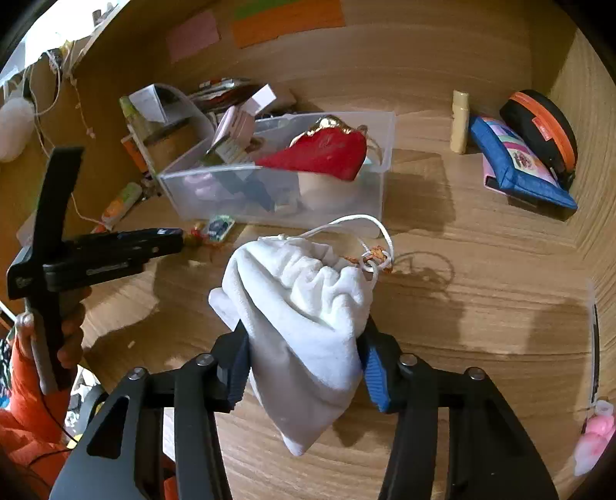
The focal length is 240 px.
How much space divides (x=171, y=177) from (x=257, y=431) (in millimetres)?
259

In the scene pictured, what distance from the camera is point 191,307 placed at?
7.57 inches

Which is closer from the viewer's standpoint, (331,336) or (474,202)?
(331,336)

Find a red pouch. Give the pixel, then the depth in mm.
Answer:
(320, 158), 148 mm

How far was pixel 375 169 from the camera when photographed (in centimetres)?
15.2

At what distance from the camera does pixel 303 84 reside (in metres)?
0.342

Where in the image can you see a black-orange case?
(543, 131)

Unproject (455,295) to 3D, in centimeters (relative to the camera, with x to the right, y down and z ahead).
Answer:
(11.4, 3.0, 15.1)

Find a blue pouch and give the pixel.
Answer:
(520, 165)

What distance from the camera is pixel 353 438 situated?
10.4 cm

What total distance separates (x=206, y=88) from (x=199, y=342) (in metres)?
0.432

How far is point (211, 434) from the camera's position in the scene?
4.6 centimetres

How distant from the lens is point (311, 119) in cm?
28.3

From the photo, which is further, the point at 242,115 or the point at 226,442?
the point at 242,115

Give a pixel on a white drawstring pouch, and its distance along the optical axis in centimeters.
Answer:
(304, 308), 9.7 centimeters

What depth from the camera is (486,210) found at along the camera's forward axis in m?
0.201

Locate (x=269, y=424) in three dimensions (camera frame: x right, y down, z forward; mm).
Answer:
(-21, 102, 117)

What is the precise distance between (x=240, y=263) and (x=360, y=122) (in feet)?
0.834

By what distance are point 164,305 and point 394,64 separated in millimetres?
451

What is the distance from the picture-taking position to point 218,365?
7.3cm

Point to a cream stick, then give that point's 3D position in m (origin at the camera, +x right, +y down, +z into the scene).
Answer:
(460,123), at (0.228, -0.193, 0.251)

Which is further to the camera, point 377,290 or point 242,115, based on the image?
point 242,115
